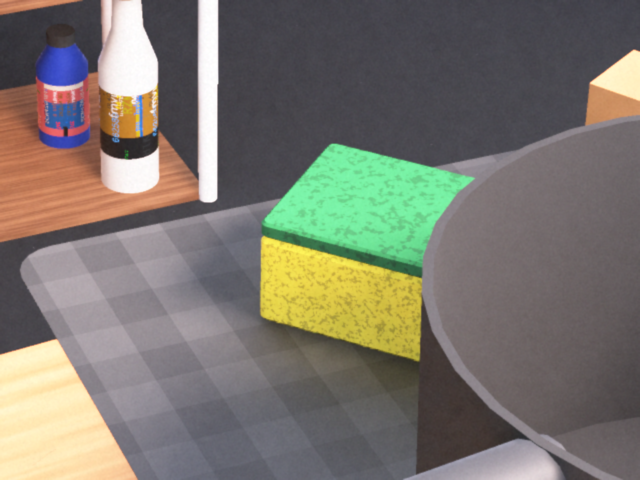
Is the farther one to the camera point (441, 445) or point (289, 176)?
point (289, 176)

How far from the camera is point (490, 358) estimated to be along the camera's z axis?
0.681 metres

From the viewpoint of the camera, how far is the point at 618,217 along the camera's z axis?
688 mm

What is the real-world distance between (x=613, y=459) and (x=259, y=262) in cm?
16.2

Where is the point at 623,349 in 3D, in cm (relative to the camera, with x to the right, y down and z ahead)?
(9.6, 3.5, 71.5)

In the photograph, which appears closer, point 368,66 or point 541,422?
point 541,422

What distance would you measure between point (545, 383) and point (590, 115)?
174mm

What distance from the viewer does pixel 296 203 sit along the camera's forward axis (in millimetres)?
768

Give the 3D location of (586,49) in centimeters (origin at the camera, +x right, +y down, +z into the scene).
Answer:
(31.2, -22.3, 263.9)

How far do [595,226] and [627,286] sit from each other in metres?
0.028

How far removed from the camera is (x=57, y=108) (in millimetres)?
2377

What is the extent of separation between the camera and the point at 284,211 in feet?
2.504

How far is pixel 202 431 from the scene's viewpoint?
726 mm

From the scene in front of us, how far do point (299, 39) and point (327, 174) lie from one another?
1.868 meters

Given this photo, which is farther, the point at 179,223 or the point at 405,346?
the point at 179,223

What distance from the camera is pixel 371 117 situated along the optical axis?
8.170 feet

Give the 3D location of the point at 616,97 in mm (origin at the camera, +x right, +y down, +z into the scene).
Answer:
(111, -53, 840)

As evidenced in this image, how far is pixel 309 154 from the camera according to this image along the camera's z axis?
2419 mm

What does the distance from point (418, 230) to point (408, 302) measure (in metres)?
0.025

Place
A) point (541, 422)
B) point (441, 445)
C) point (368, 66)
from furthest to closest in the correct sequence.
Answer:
point (368, 66), point (541, 422), point (441, 445)

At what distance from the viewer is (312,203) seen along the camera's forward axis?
76.8 cm

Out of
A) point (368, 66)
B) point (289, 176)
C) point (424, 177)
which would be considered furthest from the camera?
point (368, 66)

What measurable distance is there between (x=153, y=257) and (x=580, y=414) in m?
0.176
